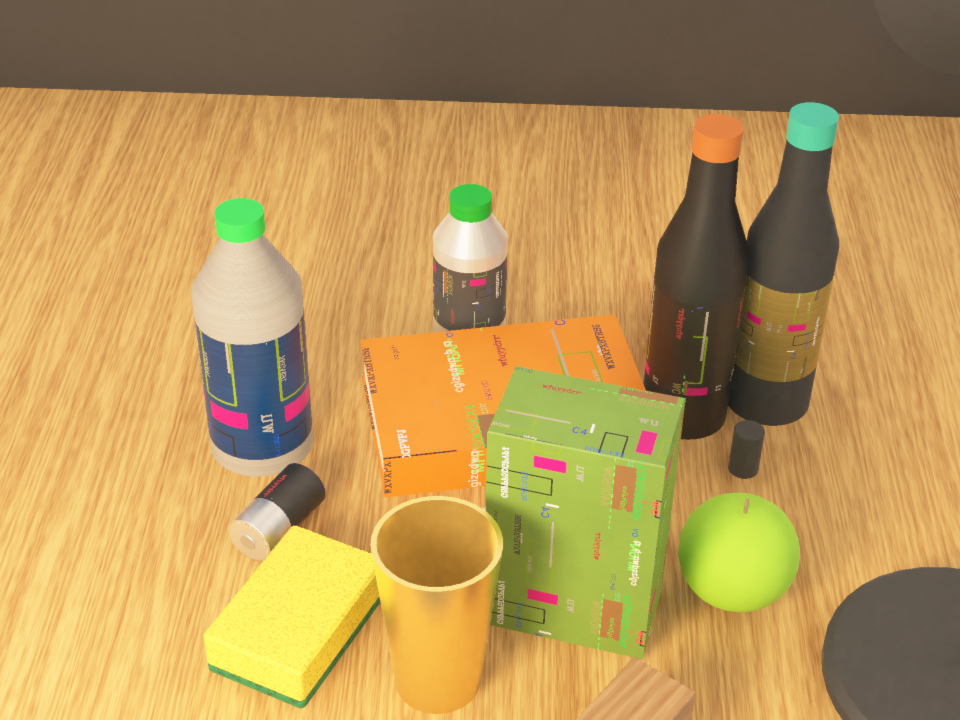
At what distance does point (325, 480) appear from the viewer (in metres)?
1.053

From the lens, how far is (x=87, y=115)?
141.6cm

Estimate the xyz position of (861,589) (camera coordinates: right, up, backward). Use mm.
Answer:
(232, -139, -960)

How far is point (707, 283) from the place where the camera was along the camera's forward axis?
1005 mm

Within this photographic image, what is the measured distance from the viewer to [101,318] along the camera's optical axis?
118.6 centimetres

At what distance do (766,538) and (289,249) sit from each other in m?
0.499

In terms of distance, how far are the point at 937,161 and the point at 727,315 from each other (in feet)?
1.458

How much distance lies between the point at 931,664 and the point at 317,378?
0.467 metres

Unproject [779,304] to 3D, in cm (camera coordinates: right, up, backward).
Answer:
(19.7, 3.6, -103.6)

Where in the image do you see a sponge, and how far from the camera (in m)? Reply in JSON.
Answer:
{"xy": [294, 617], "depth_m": 0.917}

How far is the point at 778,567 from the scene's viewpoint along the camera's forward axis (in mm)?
929

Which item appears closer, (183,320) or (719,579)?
(719,579)

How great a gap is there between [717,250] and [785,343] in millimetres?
99

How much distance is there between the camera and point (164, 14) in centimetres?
140.0

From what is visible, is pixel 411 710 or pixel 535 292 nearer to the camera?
pixel 411 710

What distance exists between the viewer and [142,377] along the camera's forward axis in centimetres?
113.3

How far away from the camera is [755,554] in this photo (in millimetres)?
925

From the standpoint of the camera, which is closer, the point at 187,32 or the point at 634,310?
the point at 634,310
